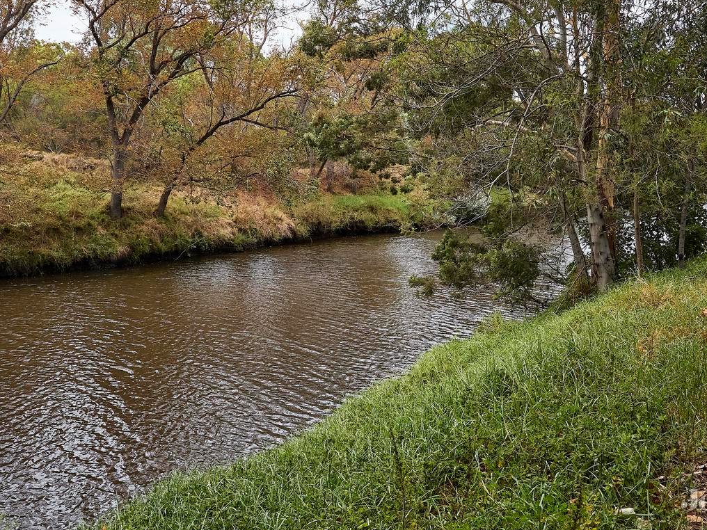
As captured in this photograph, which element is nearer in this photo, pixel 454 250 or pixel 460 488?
pixel 460 488

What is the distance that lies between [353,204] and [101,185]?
1437 centimetres

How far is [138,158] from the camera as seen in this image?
22080 mm

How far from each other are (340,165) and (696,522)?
3414cm

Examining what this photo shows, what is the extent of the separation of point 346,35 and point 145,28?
1036 cm

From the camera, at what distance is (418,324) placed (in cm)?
1333

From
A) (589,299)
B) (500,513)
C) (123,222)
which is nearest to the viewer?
(500,513)

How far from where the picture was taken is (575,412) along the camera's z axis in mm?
4558

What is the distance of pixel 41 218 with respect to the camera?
1889cm

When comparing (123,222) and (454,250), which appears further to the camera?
(123,222)

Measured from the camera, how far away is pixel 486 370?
20.2 ft

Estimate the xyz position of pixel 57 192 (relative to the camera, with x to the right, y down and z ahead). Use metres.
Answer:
(-10.38, -2.63, 20.44)

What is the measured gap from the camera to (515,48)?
11.0 metres

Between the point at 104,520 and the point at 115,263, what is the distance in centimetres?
1542

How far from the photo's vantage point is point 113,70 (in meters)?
19.9

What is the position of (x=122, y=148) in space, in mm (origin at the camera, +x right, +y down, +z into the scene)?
(-8586, -4413, 21340)

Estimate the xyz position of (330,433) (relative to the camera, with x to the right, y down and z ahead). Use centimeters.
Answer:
(-23, 187, 634)

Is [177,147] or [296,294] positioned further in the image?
[177,147]

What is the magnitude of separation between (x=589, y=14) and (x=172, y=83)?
21507 mm

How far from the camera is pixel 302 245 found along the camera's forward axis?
26.5 meters

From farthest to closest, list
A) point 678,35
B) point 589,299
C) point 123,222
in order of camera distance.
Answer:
point 123,222 → point 589,299 → point 678,35

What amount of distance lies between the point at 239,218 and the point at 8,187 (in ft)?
28.8

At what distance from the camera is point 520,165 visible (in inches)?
427
